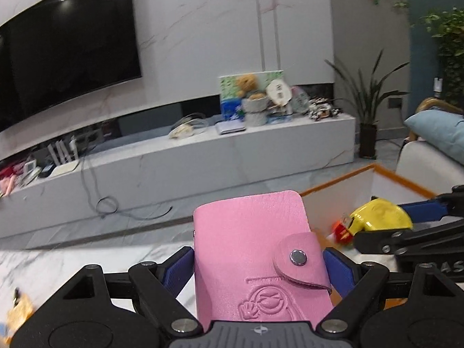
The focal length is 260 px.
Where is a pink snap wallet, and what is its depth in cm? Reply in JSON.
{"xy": [256, 252], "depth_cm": 13.4}
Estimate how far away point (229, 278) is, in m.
0.126
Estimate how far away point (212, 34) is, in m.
1.251
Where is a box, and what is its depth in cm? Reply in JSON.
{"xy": [335, 189], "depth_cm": 39.8}
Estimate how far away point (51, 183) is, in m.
1.108
